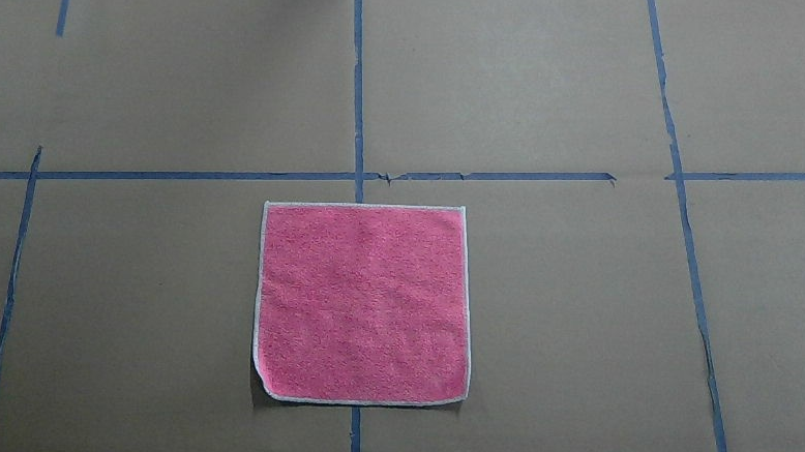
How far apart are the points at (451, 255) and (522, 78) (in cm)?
27.2
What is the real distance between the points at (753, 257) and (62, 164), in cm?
84.6
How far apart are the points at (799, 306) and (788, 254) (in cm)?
6.4
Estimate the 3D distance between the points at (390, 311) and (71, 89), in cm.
50.7
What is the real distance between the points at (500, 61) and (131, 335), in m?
0.584
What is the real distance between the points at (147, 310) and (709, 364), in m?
0.642
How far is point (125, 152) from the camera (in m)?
0.902
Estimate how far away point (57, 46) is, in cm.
96.0
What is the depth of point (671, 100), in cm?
93.7
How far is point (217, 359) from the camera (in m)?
0.816
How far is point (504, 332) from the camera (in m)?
0.829
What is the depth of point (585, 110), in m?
0.936
